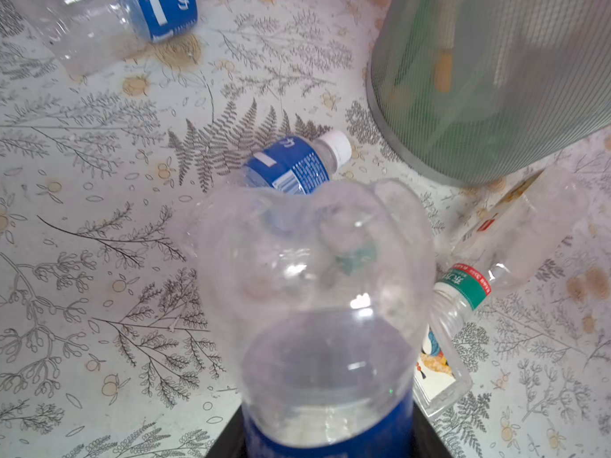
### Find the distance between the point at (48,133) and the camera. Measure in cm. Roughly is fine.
Somewhere near 27 cm.

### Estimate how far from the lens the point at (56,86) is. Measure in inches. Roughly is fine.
Around 11 in.

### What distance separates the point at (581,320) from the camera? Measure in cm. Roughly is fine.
Its depth is about 32 cm.

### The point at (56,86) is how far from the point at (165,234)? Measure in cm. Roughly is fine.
They're about 15 cm apart.

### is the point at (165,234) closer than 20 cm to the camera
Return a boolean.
False

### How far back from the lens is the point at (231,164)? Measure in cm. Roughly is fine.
Approximately 29 cm.

